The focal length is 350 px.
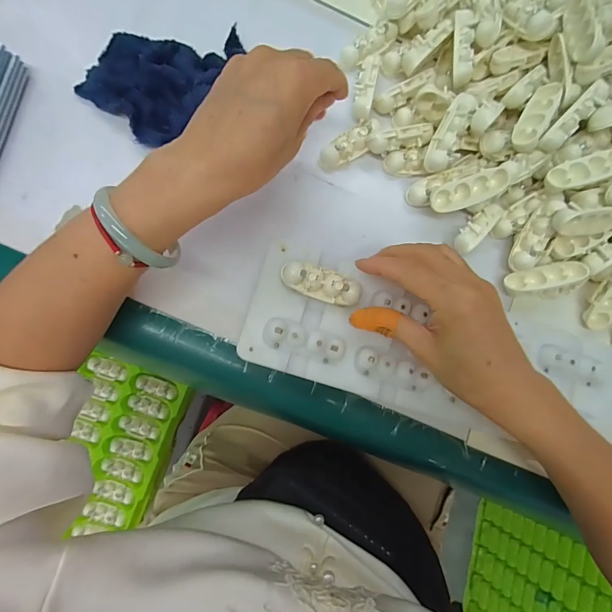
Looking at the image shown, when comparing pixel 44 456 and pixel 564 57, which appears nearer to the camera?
pixel 44 456

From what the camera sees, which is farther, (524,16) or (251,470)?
(251,470)

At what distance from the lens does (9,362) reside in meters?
0.205

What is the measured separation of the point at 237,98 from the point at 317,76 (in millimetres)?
49

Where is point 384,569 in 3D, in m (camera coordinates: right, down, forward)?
(0.067, 0.226, 0.304)

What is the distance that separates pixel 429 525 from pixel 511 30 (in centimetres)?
53.2

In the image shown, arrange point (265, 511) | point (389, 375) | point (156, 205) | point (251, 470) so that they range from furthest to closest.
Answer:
point (251, 470) > point (265, 511) > point (389, 375) > point (156, 205)

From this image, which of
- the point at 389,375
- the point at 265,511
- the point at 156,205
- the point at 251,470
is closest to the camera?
the point at 156,205

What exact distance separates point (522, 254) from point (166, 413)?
49.6cm

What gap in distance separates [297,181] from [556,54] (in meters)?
0.242

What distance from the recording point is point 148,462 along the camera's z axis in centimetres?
51.2

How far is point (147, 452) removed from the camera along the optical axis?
20.37 inches

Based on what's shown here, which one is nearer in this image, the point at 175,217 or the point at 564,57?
the point at 175,217

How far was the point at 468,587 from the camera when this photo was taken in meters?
1.095

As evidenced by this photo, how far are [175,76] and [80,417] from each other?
0.478m

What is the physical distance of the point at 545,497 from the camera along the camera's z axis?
11.39 inches

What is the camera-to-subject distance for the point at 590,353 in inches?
11.96

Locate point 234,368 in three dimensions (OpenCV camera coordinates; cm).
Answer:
(-5.9, 5.1, 29.1)

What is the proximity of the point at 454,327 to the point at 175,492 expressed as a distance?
0.395 m

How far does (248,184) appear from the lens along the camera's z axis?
21.0cm

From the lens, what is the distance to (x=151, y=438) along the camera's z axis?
52.0cm

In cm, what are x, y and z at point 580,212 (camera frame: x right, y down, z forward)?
(21.0, -7.2, 27.1)

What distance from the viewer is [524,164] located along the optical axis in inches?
11.52
